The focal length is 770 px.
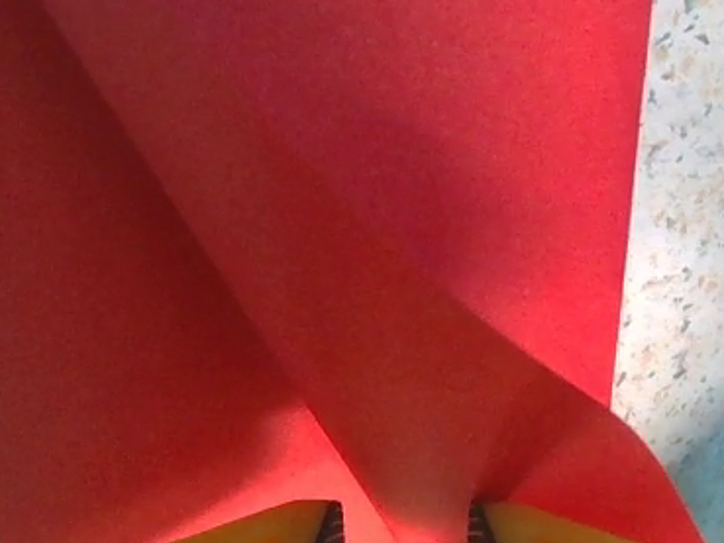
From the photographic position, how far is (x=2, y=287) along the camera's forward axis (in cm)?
7.4

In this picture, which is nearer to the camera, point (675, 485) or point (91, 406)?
point (91, 406)

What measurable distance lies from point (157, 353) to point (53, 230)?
18 mm

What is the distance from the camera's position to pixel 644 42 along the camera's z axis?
0.343 feet

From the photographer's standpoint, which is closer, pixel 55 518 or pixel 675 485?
pixel 55 518

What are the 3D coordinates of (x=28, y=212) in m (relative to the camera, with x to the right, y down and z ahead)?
(-0.031, -0.006, 0.072)

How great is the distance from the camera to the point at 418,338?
94 millimetres

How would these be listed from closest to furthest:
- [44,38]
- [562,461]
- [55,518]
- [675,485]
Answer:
1. [44,38]
2. [55,518]
3. [562,461]
4. [675,485]

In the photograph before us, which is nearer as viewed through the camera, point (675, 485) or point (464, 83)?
point (464, 83)

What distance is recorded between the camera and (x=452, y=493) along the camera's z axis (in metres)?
0.103

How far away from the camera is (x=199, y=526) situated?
98 millimetres

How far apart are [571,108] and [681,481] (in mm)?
103

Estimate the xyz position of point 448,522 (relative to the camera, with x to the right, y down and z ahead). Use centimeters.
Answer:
(1.2, 3.5, 10.5)

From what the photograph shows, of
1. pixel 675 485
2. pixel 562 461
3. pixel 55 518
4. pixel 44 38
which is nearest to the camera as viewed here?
pixel 44 38

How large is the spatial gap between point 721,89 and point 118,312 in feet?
0.316

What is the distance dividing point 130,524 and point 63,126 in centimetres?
4.9

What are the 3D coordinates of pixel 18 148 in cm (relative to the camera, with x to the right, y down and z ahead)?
(-3.1, -1.1, 7.0)

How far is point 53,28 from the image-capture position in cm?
6.7

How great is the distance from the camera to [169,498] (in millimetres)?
94

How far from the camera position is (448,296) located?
9.8 cm

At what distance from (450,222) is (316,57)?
0.098 feet

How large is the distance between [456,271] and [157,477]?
0.150ft

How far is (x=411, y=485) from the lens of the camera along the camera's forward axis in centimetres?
10.2
